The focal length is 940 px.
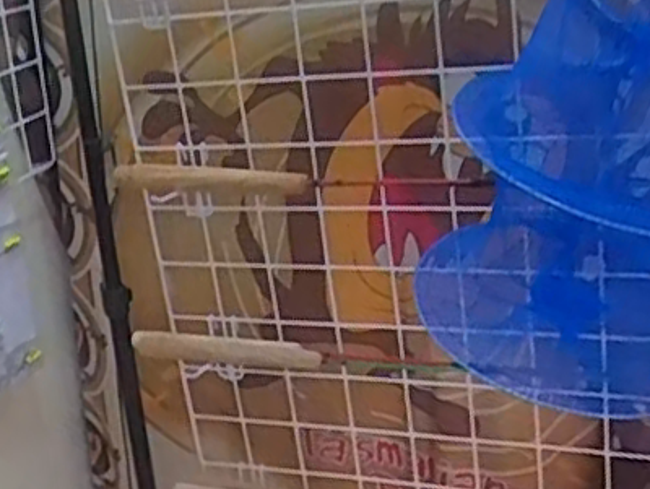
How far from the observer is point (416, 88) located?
2.774 feet

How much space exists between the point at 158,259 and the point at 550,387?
381 millimetres

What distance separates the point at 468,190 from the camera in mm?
763

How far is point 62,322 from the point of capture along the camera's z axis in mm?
1093

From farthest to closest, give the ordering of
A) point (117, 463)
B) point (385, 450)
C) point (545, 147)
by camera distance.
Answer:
1. point (117, 463)
2. point (385, 450)
3. point (545, 147)

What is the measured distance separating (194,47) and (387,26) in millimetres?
231

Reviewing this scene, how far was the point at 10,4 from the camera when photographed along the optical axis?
0.971 metres

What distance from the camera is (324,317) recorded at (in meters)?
0.914

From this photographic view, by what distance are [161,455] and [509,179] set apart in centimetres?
61.3

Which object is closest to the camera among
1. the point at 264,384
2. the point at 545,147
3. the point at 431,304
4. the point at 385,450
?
the point at 545,147

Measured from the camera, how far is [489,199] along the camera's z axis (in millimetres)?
753

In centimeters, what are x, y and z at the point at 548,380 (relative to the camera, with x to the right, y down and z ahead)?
(19.2, 11.7, 82.6)

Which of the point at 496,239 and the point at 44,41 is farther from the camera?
the point at 44,41

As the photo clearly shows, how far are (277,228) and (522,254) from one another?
0.788ft

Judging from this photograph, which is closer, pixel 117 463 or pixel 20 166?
pixel 20 166

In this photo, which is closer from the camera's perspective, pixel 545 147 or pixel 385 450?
pixel 545 147

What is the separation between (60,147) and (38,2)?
158 millimetres

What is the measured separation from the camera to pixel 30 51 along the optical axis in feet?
3.279

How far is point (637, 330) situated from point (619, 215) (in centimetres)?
10.0

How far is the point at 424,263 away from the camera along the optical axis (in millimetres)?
843

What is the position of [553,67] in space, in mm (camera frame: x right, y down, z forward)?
(174, -135, 727)

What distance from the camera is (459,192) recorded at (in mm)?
775

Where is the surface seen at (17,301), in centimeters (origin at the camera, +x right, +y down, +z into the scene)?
(-32.4, 6.0, 97.9)
